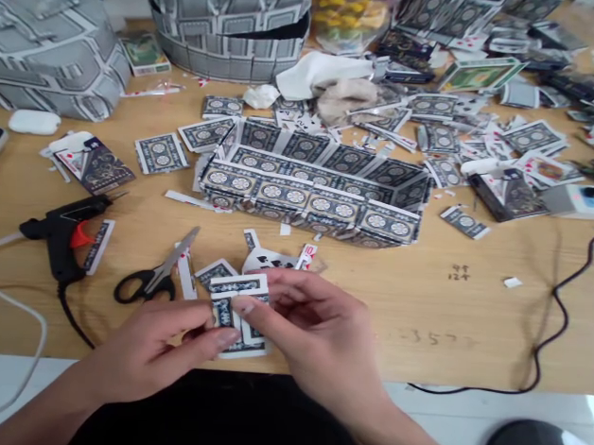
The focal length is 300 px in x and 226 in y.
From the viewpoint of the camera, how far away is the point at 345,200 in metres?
0.33

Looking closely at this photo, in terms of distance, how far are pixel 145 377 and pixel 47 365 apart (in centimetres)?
11.6

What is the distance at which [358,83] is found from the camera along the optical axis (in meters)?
0.42

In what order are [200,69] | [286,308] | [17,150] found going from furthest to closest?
[200,69] > [17,150] > [286,308]

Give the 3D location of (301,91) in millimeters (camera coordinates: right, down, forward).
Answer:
(5, -255, 436)

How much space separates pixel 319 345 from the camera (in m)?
0.20

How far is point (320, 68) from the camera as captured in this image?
17.64 inches

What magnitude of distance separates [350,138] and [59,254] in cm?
42.7

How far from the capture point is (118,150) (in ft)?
1.18

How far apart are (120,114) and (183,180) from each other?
17.2 centimetres

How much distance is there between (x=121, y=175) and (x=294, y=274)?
0.27 meters

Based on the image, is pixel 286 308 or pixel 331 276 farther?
pixel 331 276

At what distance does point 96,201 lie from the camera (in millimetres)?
307

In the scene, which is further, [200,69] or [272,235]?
[200,69]

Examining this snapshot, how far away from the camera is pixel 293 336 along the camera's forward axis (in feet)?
0.67

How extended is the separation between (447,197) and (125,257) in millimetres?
435

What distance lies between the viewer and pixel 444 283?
15.74 inches

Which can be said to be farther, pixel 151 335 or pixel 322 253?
pixel 322 253

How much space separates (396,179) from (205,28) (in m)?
0.35

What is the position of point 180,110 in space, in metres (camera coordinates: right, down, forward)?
(-0.172, -0.222, 0.411)

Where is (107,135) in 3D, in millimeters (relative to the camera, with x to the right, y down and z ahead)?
(-261, -160, 365)

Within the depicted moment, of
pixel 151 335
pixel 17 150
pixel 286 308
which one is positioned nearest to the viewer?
pixel 151 335

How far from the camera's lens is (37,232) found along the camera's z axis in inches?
10.91
